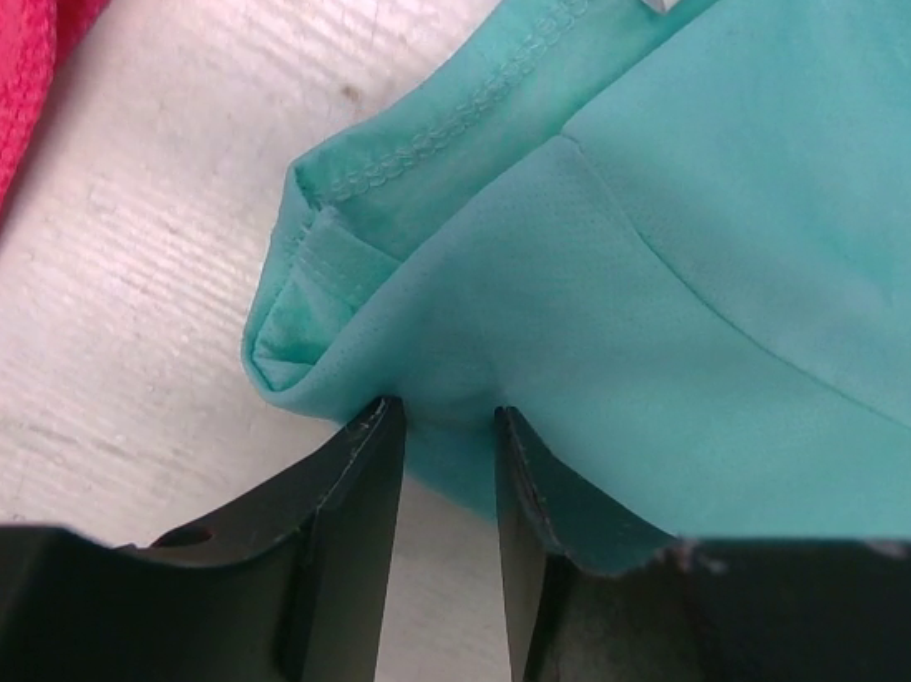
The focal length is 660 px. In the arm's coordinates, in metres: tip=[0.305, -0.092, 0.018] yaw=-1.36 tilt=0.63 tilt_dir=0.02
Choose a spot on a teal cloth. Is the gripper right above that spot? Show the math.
Teal cloth: pixel (694, 234)
Where the gripper would land: (444, 410)
Gap right in the image ≈ 0.055 m
Gap up in the image ≈ 0.041 m
Image right, in the arm's axes = (cos(yaw), sin(yaw)) = (cos(-1.36), sin(-1.36)) = (0.209, -0.978)
Image up, in the arm's axes = (-sin(yaw), cos(yaw)) = (0.978, 0.209)
Move = gap right * image right + gap up * image up = 0.055 * (0.209, -0.978) + 0.041 * (0.978, 0.209) = (0.052, -0.045) m
New position = tip + move = (0.305, -0.092) + (0.052, -0.045) = (0.357, -0.137) m
Length of the move = sqrt(0.052^2 + (-0.045)^2) = 0.069 m
Lined up (within 0.02 m)? 0.069 >= 0.02, so no
